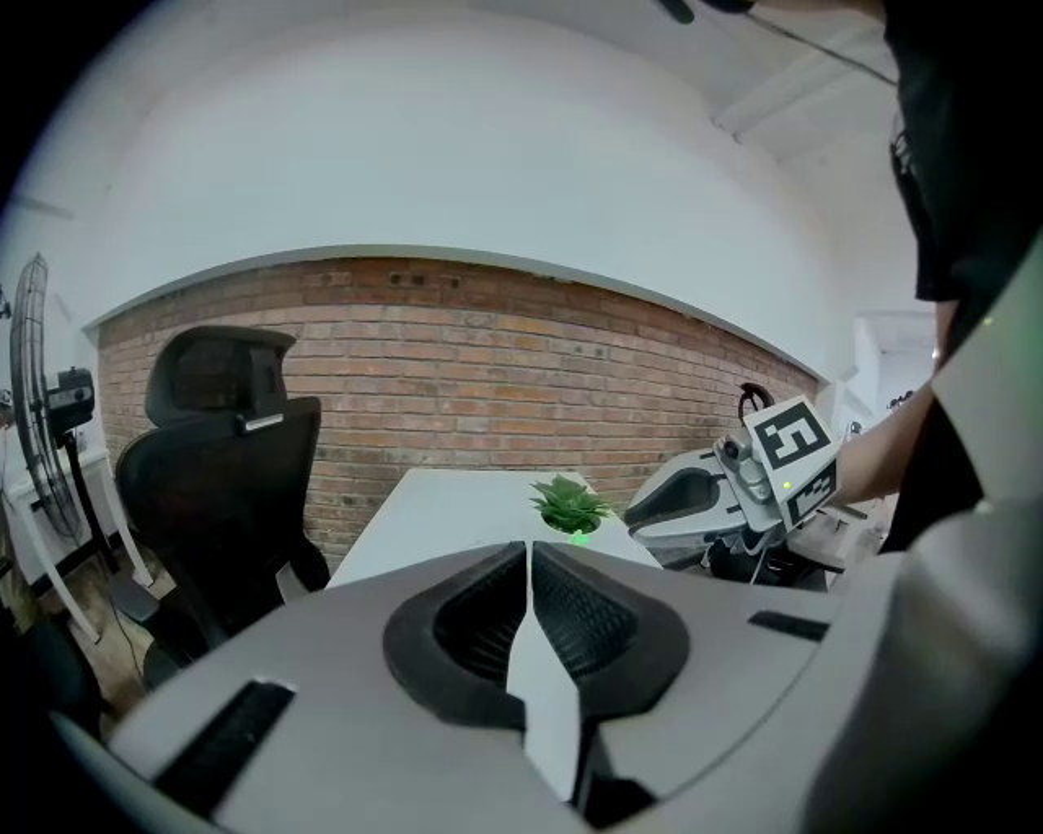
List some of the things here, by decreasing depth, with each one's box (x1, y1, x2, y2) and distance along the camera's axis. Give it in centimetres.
white desk: [329, 469, 660, 800]; 56.4 cm
green potted plant: [531, 476, 611, 536]; 40.7 cm

